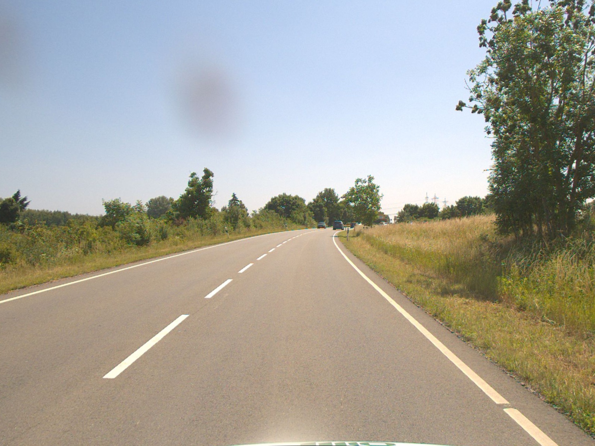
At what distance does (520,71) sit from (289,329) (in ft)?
35.4

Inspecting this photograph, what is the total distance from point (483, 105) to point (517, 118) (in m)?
1.75

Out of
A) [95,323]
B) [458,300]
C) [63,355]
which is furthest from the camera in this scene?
[458,300]

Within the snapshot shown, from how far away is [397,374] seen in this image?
19.8 feet

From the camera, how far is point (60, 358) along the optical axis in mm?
6579

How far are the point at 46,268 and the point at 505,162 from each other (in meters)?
14.8

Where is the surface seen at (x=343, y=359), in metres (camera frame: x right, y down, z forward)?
(0.51, 1.45, 6.71)

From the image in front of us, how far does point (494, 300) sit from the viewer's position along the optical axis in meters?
12.2

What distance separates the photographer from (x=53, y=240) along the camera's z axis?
25239 mm

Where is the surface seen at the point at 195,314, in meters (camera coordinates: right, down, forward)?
(-1.64, 1.41, 9.71)

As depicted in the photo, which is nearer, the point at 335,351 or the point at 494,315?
the point at 335,351

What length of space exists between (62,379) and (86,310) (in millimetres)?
4344

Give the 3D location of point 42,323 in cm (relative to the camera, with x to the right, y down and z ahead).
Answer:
(-365, 137, 870)

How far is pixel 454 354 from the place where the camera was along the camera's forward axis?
22.8ft

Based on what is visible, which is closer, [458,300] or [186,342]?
[186,342]

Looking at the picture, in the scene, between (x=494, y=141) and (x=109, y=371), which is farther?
(x=494, y=141)

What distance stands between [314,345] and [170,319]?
282 centimetres

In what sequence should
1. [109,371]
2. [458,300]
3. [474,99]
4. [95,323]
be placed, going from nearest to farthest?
[109,371] < [95,323] < [458,300] < [474,99]

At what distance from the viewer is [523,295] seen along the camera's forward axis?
11.3 metres

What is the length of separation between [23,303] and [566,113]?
1457cm

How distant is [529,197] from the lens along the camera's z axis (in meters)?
19.2

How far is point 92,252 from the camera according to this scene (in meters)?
23.7

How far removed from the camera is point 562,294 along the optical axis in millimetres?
11630
